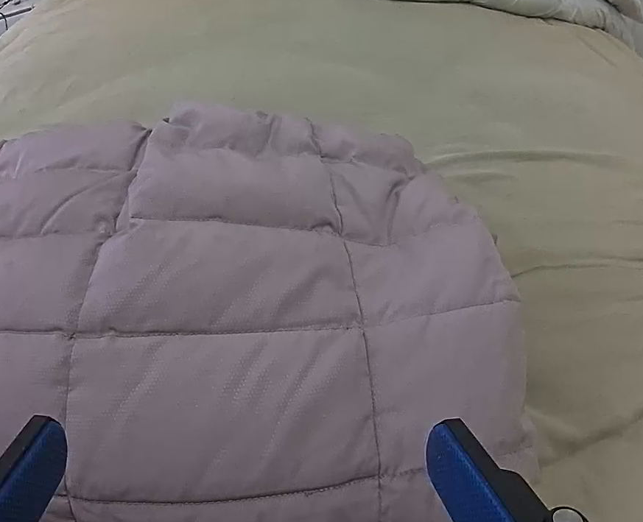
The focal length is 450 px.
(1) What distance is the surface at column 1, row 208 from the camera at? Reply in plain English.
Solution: It's 0.262 m away.
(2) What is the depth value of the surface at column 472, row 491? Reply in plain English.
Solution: 0.085 m or so.
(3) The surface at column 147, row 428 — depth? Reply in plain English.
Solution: Roughly 0.177 m.
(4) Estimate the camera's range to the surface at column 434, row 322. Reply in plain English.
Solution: The depth is 0.228 m.
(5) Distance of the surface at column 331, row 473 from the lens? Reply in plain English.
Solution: Somewhere near 0.180 m.
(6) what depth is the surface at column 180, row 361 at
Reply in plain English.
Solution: Close to 0.196 m.
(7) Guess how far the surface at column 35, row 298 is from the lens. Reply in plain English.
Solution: I'd say 0.207 m.
